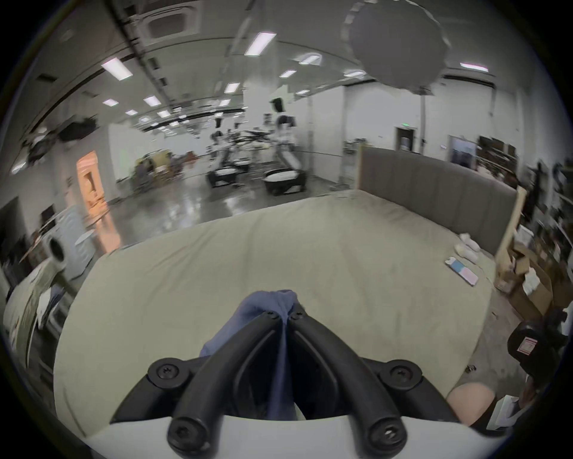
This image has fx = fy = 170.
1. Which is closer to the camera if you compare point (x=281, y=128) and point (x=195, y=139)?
point (x=281, y=128)
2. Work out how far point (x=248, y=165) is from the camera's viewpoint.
4.69 m
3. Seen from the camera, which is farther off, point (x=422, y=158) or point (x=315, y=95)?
point (x=315, y=95)
